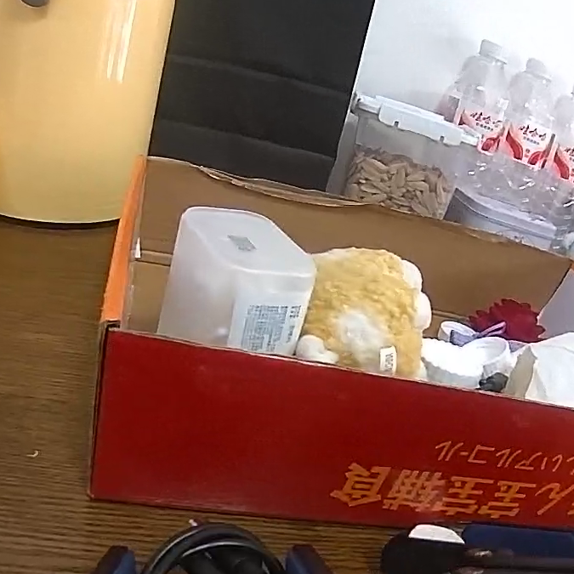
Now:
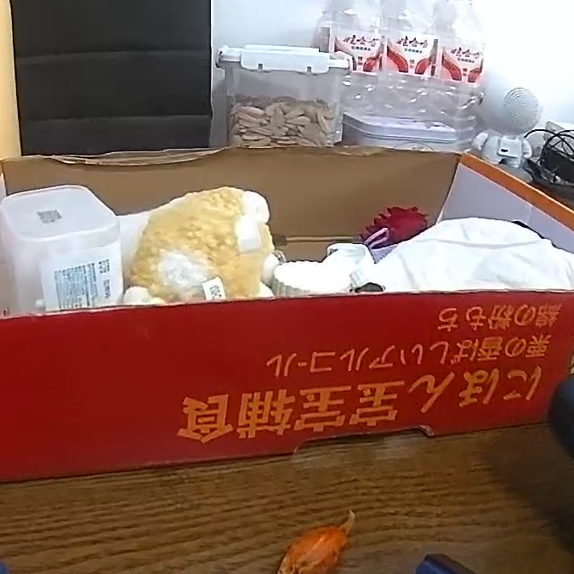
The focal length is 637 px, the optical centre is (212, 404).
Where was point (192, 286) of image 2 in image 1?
[369, 349]
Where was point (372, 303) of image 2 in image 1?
[533, 410]
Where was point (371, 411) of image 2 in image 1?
[499, 505]
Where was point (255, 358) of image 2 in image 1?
[428, 440]
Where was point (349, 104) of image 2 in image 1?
[462, 178]
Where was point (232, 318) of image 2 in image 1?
[420, 398]
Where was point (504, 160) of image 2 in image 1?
out of view
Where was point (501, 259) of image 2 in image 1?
out of view
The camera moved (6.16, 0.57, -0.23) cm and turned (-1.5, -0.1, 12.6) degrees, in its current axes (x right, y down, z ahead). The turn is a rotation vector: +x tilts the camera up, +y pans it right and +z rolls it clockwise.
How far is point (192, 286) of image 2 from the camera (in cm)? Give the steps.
In image 1: (369, 349)
Lens distortion: small
Corrected for the turn = (369, 349) rotated by (1.5, 0.1, -12.6) degrees = (353, 299)
Shift in x = 353 - 192 = 161 px
Pixels from centre = 353 - 212 = 141 px
Depth = (focal length * move right - pixels from centre * move ahead) / shift = (637 * 6.16 - 141 * (-0.23)) / 161 = (3923.92 - (-32.43)) / 161 = 3956.35 / 161 = 24.6 cm
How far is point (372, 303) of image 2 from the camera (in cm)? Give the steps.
In image 1: (533, 410)
Lens distortion: too large to triangulate
Depth by eye ≈ 20.8 cm
